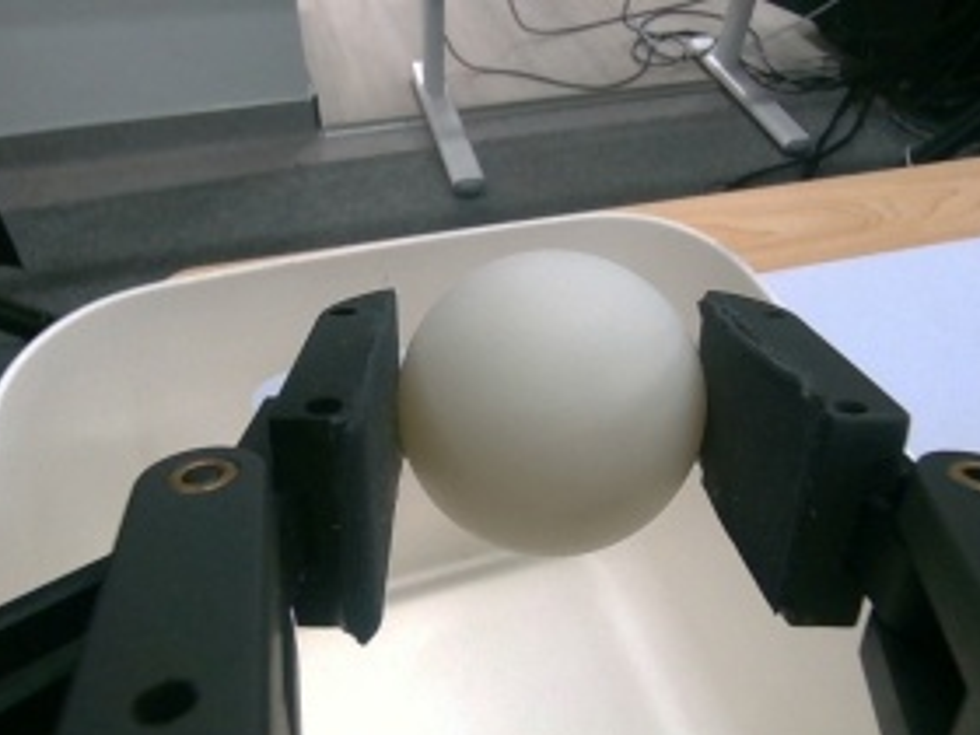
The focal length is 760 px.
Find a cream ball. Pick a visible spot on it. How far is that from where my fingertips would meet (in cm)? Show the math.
Where the fingertips would meet: at (533, 386), depth ~ 10.8 cm
Cream ball: at (554, 400), depth ~ 10.4 cm
Ahead = object depth - fingertip depth = 10.4 - 10.8 = -0.4 cm
Right of the fingertips ~ 0.3 cm
Down from the fingertips ~ 0.2 cm
Straight-line distance = sqrt(ahead**2 + right**2 + down**2) = sqrt((-0.4)**2 + 0.3**2 + 0.2**2) = 0.5 cm
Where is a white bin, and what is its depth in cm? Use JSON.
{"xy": [113, 369], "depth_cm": 18.9}
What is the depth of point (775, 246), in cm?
48.0
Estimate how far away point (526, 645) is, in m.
0.28
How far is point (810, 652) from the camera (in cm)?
20.4
